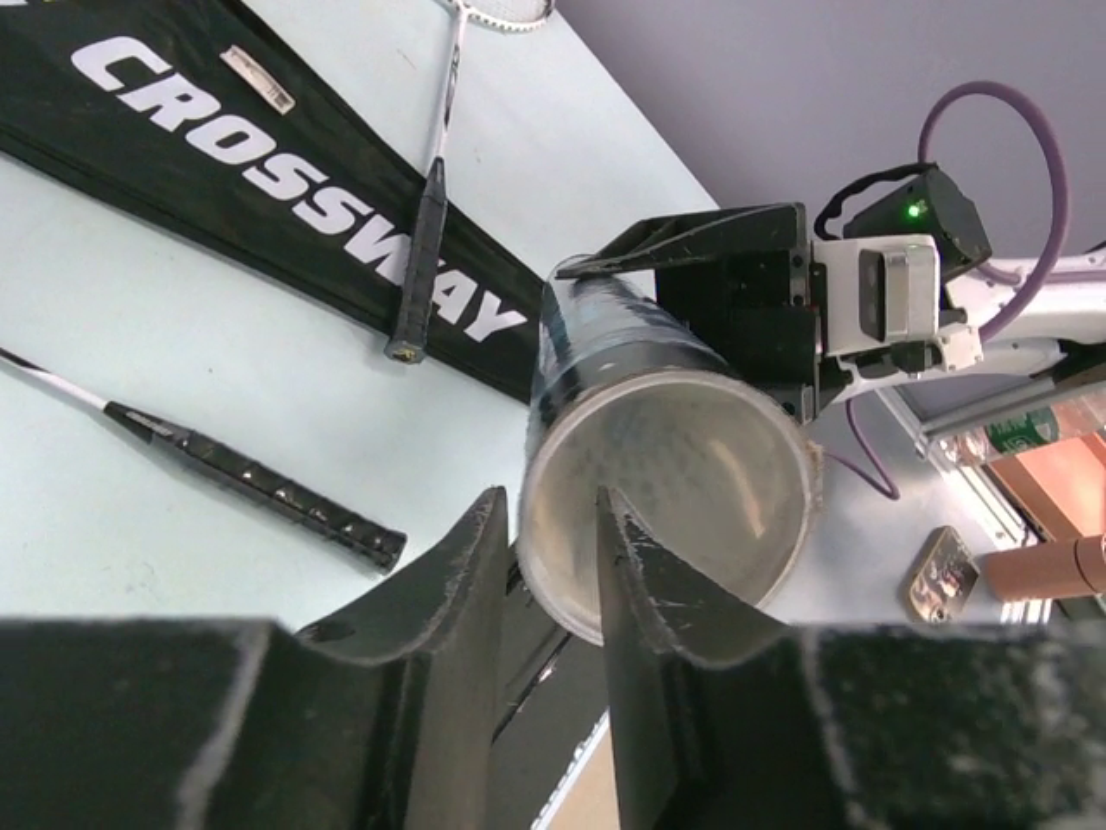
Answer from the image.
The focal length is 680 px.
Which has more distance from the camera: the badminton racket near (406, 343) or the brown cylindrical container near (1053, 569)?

The brown cylindrical container

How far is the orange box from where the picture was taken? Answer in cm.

About 98.5 cm

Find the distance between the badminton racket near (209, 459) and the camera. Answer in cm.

About 41.6 cm

